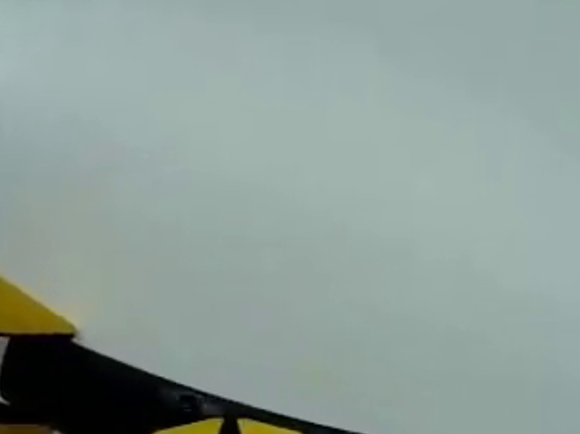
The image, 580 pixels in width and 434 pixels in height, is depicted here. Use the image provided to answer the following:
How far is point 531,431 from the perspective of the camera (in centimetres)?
11.9

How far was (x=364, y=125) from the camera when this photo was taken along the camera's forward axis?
15.7 cm

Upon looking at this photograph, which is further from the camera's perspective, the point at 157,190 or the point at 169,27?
the point at 169,27

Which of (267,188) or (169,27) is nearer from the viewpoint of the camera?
(267,188)

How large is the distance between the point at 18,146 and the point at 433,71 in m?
0.21

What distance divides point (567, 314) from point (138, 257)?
0.17 m

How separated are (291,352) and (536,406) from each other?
0.10 metres

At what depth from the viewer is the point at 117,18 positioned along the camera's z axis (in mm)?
190

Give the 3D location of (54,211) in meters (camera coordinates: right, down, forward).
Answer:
(-0.107, -0.003, 0.162)

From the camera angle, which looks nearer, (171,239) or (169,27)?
(171,239)

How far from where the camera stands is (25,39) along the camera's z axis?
19.8 cm

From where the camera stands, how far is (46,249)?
157 mm

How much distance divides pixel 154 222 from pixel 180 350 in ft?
0.17

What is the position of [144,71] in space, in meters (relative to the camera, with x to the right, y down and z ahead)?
(-0.068, -0.071, 0.176)

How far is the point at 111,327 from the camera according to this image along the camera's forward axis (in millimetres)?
145

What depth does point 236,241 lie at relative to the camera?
5.89 inches

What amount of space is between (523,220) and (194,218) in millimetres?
131

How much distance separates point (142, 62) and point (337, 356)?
0.522 feet

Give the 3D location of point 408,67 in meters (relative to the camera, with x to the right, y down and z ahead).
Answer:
(0.053, -0.064, 0.162)

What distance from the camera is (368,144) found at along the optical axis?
6.09 inches

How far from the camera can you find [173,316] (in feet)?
0.47
